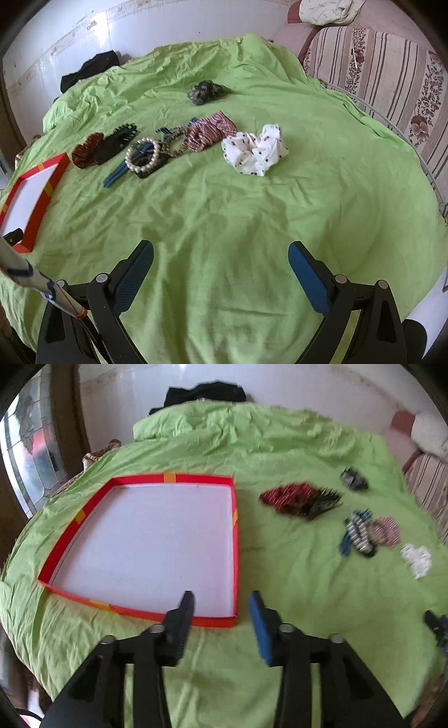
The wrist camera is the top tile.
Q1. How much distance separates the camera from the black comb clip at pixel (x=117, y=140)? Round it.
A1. 28 centimetres

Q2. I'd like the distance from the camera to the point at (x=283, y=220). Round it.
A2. 16 centimetres

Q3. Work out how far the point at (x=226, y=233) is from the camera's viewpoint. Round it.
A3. 16 centimetres

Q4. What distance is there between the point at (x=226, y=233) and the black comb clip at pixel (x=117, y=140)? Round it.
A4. 28 centimetres

